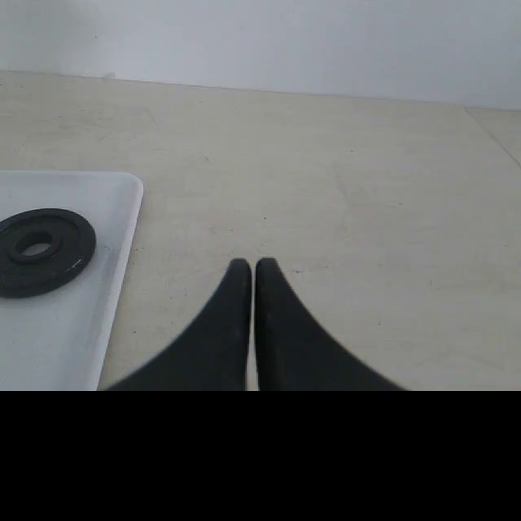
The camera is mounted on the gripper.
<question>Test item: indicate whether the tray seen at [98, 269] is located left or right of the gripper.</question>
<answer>Left.</answer>
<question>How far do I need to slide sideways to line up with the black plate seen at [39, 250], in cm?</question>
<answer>Left 18.4 cm.</answer>
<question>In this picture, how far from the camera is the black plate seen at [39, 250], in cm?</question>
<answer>~34.5 cm.</answer>
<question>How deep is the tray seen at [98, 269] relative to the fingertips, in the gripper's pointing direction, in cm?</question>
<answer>~18.7 cm.</answer>
